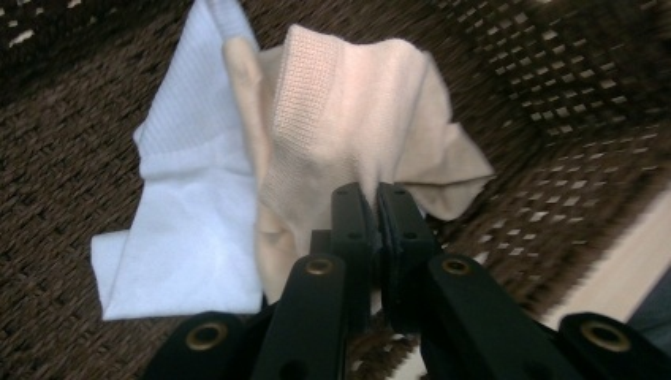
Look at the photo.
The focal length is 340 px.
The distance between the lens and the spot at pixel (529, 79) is 23.8 centimeters.
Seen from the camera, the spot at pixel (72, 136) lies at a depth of 19.6 centimeters.
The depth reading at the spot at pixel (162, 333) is 19.9 centimeters.
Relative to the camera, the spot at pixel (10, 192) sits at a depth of 18.6 centimeters.
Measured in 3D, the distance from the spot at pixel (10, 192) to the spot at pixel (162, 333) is 11.3 centimeters.
